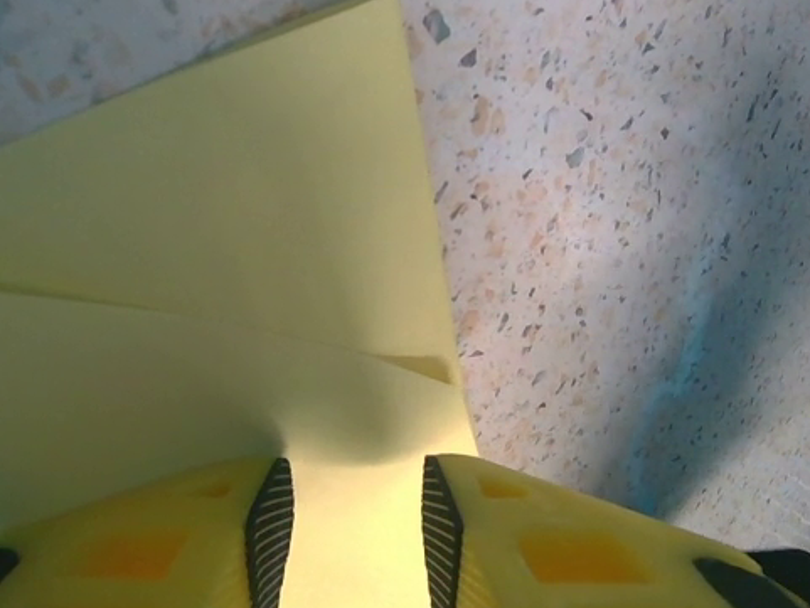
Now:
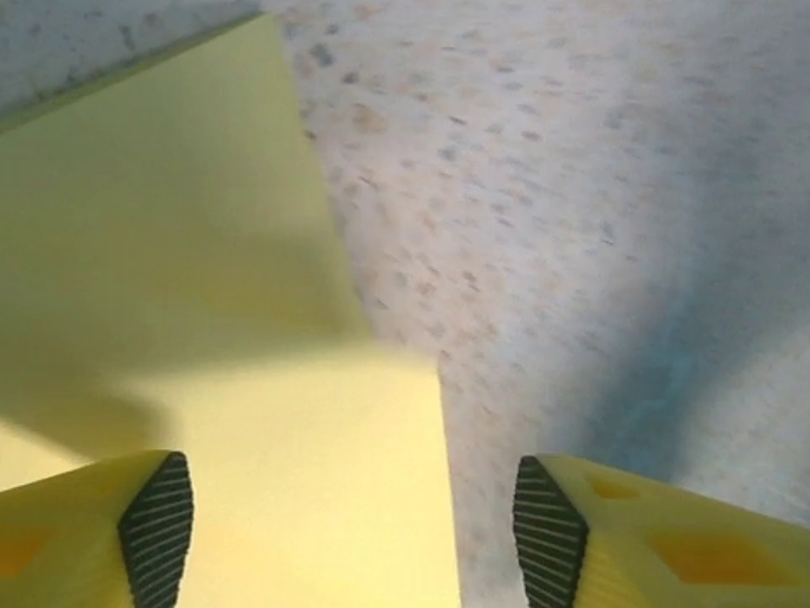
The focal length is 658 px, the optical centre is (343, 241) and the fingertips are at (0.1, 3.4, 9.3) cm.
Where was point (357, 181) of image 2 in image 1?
[466, 199]
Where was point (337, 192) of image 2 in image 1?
[443, 216]
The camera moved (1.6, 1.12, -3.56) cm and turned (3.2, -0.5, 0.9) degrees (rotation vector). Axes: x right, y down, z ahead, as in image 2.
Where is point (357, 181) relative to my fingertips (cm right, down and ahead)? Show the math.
Same point in image 1: (466, 199)
Lens distortion: small
With the camera's turn undone = (466, 199) rotated by (-3.2, 0.5, -0.9) degrees = (471, 234)
Parallax in x = 471 - 357 = 114 px
Pixels from centre = 471 - 343 = 128 px
Depth = (focal length * move right - pixels from centre * move ahead) / parallax = (658 * 1.6 - 128 * (-3.56)) / 114 = (1052.8 - (-455.68)) / 114 = 1508.48 / 114 = 13.2 cm
Right of the camera = (x - centre x) * depth / focal length = (357 - 343) * 13.2 / 658 = 0.3 cm
Down from the camera = (y - centre y) * depth / focal length = (181 - 241) * 13.2 / 658 = -1.2 cm
From the fingertips = (right, down, depth) - fingertips = (0.3, -1.2, 13.2) - (0.1, 3.4, 9.3) = (0.2, -4.6, 3.9) cm
Between the fingers? no
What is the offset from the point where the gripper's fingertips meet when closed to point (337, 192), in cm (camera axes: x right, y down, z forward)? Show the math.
Same point in image 1: (443, 216)
Lens distortion: small
With the camera's turn undone = (443, 216) rotated by (-3.2, 0.5, -0.9) degrees = (449, 251)
Parallax in x = 449 - 337 = 112 px
Pixels from centre = 449 - 343 = 106 px
Depth = (focal length * move right - pixels from centre * move ahead) / parallax = (658 * 1.6 - 106 * (-3.56)) / 112 = (1052.8 - (-377.36)) / 112 = 1430.16 / 112 = 12.8 cm
Right of the camera = (x - centre x) * depth / focal length = (337 - 343) * 12.8 / 658 = -0.1 cm
Down from the camera = (y - centre y) * depth / focal length = (192 - 241) * 12.8 / 658 = -1.0 cm
From the fingertips = (right, down, depth) - fingertips = (-0.1, -1.0, 12.8) - (0.1, 3.4, 9.3) = (-0.2, -4.4, 3.5) cm
Between the fingers? no
